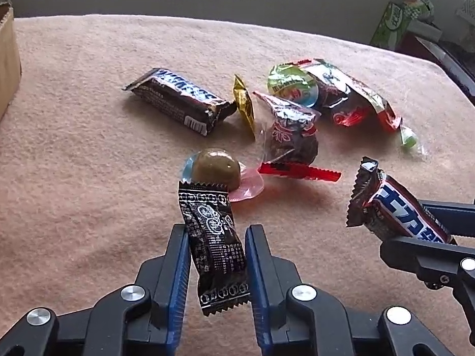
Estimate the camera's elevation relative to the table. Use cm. The lens's height over the table is 14.1 cm.
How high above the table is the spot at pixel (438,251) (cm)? The spot at pixel (438,251) is 5.4 cm above the table.
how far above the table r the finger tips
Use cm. The fingertips are 2.4 cm off the table.
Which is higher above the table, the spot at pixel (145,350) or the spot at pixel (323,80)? The one that's higher is the spot at pixel (145,350).
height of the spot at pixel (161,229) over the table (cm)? Measured up from the table, the spot at pixel (161,229) is at 0.0 cm.
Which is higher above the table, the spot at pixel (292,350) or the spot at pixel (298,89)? Of the spot at pixel (292,350) and the spot at pixel (298,89), the spot at pixel (292,350) is higher.
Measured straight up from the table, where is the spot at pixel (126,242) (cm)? The spot at pixel (126,242) is 0.0 cm above the table.
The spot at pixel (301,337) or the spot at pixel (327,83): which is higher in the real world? The one that's higher is the spot at pixel (301,337).
